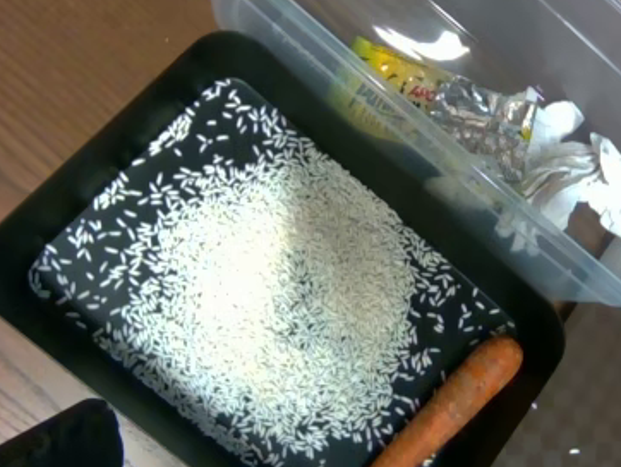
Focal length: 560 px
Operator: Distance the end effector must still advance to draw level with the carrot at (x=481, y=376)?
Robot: 18.0 centimetres
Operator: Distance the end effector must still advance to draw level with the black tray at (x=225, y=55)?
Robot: 26.1 centimetres
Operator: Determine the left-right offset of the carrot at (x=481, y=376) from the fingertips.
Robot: Right 5.9 centimetres
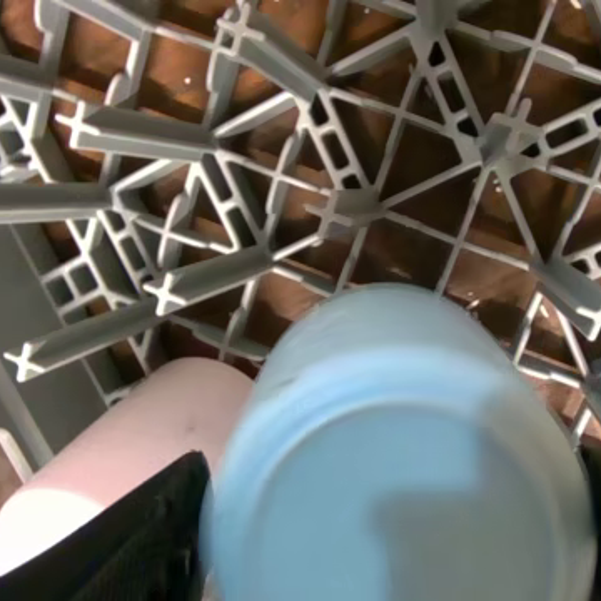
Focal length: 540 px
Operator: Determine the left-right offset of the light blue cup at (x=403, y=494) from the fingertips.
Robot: Right 0.3 centimetres
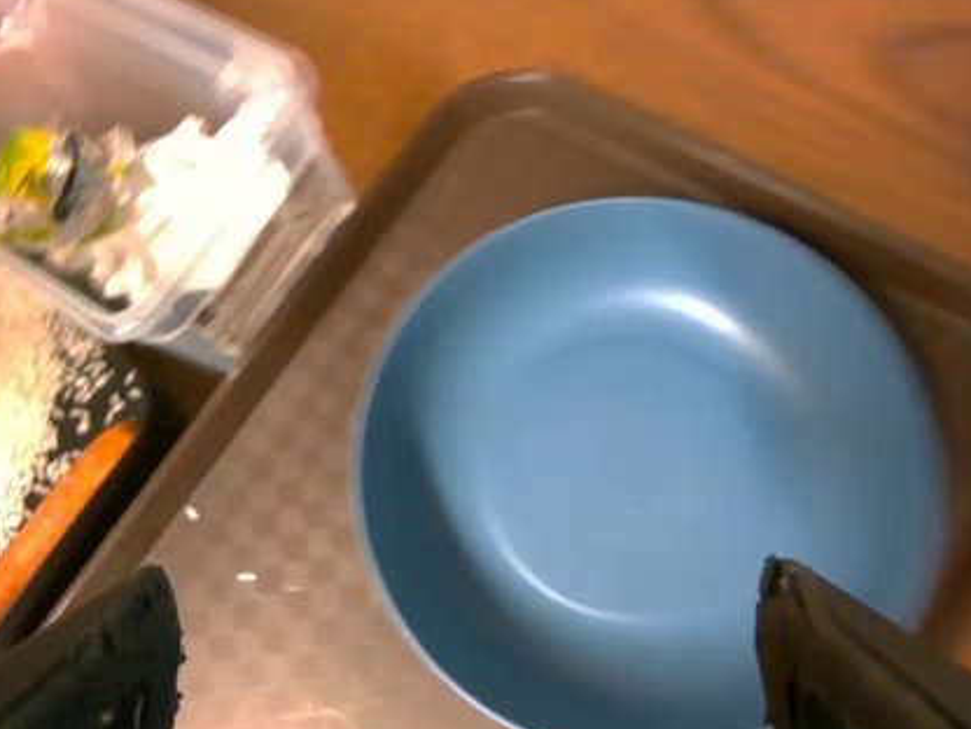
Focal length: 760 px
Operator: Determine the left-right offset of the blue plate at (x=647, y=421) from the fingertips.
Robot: Right 8.1 centimetres
